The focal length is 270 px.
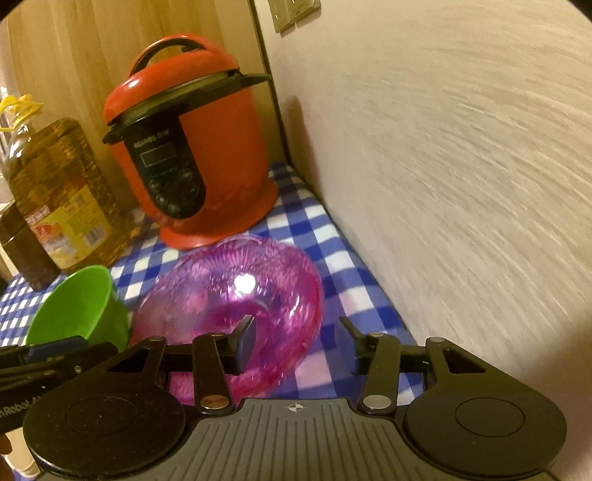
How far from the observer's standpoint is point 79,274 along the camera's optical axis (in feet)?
0.874

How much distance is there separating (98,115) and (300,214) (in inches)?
17.61

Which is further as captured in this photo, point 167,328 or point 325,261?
point 325,261

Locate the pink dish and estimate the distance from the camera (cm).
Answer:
(236, 292), 28.7 cm

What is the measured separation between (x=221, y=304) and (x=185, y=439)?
246 mm

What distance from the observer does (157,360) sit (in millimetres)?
74

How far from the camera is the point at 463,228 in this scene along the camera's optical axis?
0.123 metres

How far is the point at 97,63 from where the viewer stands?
0.322 metres

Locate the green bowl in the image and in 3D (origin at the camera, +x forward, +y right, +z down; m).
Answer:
[79,309], at (0.271, -0.277, 0.069)

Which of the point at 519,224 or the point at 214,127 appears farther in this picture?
the point at 214,127

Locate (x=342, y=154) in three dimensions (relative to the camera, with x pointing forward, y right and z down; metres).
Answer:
(0.263, 0.048, -0.101)

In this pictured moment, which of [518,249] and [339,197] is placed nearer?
[518,249]

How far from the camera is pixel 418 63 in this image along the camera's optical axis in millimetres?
103

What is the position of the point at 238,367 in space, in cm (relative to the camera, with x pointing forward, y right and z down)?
(9.3, -2.0, 4.1)

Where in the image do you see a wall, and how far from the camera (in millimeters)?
(462, 166), 108 millimeters

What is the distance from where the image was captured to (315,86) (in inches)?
10.25

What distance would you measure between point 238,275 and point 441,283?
0.201 metres

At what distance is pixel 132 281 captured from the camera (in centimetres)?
36.0

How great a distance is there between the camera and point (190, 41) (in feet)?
0.813

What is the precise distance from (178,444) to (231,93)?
0.332 metres
